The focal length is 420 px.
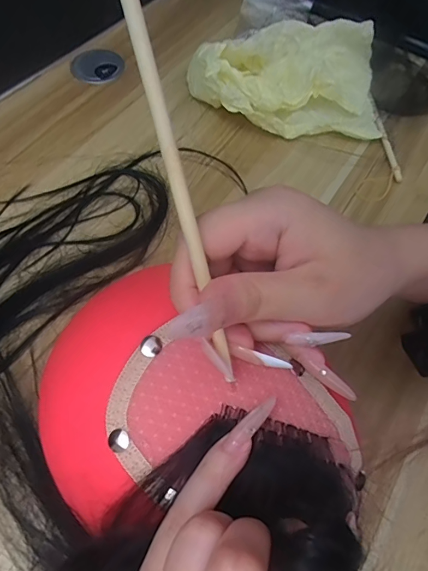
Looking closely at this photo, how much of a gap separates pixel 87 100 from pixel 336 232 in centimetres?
36.0

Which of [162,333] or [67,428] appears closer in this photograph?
[162,333]

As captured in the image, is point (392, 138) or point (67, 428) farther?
point (392, 138)

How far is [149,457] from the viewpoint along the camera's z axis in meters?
0.17

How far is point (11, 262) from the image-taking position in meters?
0.34

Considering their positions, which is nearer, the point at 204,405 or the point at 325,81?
the point at 204,405

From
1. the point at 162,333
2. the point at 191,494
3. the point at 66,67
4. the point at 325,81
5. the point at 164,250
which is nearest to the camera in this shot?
the point at 191,494

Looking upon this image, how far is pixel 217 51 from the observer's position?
1.310 ft

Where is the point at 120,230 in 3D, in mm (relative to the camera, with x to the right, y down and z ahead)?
(-81, -48, 361)

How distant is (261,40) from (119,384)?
40.8 cm

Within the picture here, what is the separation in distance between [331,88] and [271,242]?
1.081 ft

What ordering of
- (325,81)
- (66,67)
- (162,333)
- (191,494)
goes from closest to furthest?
(191,494), (162,333), (325,81), (66,67)

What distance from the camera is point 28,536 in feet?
0.82

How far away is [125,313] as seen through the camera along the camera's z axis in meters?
0.23

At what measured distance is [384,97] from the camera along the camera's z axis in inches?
18.59

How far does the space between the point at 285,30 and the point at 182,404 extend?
0.42 meters

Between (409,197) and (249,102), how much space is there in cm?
18.0

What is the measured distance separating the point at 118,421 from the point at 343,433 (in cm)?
10.3

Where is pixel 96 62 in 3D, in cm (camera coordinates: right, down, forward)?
(-13.2, -25.1, 46.9)

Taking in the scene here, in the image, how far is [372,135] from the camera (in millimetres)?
430

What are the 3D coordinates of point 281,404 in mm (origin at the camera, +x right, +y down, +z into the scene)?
(29, 52, 182)

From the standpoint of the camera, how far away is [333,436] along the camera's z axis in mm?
189

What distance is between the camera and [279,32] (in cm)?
43.5
